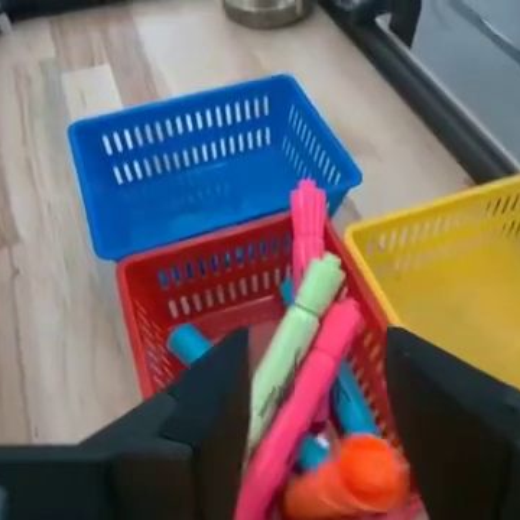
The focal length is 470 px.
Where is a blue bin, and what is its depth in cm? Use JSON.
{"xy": [192, 161], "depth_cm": 33.9}
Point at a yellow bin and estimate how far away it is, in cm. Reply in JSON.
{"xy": [513, 269], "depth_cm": 29.7}
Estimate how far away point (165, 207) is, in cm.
32.3
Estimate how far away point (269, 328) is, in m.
0.274
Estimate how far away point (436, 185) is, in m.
0.345
